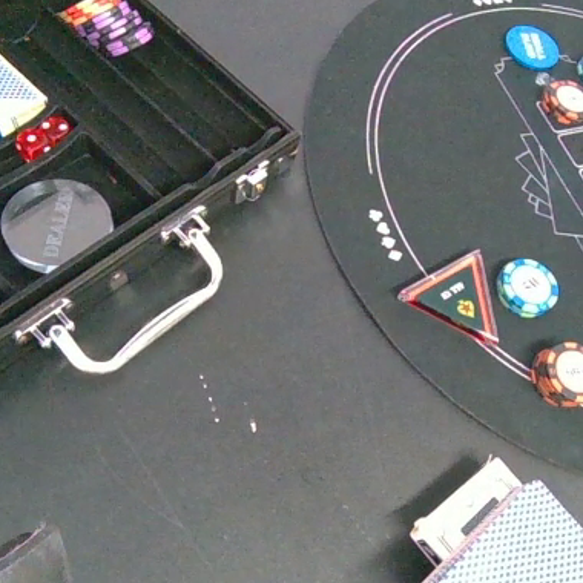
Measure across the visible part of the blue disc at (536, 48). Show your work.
Real span: about 4.9 cm
Edges: (504, 41), (558, 54)
Span in pixels = sqrt((558 - 504)^2 + (54 - 41)^2) = 56 px
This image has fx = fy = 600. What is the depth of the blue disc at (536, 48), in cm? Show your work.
Distance = focal length * real span / span in pixels = 600 * 4.9 / 56 = 52.5 cm
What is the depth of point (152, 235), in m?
0.335
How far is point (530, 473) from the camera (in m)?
0.363
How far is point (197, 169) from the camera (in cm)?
38.1
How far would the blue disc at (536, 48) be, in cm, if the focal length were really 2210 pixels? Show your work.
Distance = focal length * real span / span in pixels = 2210 * 4.9 / 56 = 193.4 cm
